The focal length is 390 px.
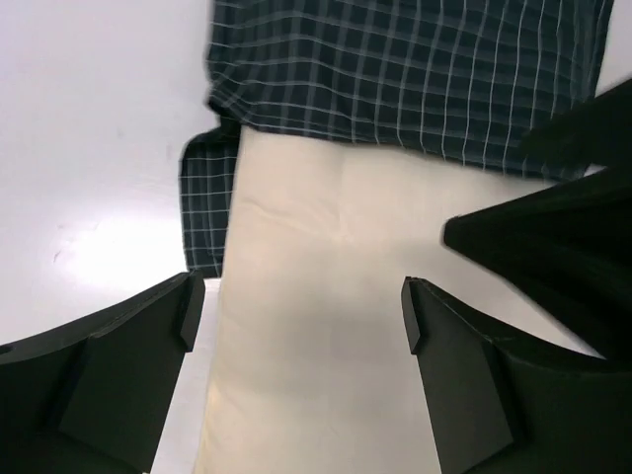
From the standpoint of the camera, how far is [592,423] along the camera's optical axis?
0.173ft

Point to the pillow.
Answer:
(326, 296)

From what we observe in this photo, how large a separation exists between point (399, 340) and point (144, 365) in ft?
0.696

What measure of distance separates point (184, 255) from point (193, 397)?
0.402 feet

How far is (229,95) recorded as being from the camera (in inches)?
11.08

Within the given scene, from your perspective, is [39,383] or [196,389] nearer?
[39,383]

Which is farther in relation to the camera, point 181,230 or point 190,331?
point 181,230

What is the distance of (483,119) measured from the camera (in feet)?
0.904

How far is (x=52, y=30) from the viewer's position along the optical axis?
0.346 meters

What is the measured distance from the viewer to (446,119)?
27.2cm

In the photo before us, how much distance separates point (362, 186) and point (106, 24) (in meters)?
0.286

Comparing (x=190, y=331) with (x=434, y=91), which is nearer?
(x=190, y=331)

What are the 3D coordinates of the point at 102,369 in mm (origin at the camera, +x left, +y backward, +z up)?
(47, -86, -29)

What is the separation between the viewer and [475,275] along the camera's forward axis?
0.286 metres

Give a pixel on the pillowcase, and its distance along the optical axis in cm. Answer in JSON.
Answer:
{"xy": [415, 69], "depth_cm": 26.9}

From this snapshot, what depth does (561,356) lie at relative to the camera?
7.4cm

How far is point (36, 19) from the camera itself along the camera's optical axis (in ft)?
1.135

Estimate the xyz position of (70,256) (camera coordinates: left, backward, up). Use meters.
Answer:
(0.209, -0.331, -0.013)

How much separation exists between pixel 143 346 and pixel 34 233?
0.297m
